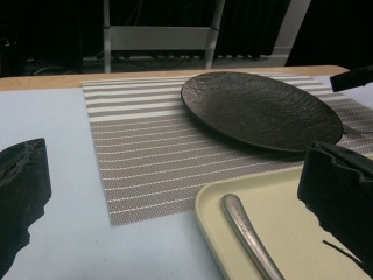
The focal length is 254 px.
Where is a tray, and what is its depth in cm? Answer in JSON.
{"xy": [218, 197], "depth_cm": 22.6}
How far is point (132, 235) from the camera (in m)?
0.20
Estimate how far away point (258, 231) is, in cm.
20.3
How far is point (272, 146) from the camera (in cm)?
27.4
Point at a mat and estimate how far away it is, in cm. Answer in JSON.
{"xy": [160, 158], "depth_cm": 27.0}
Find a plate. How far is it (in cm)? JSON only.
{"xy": [259, 110], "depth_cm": 35.6}
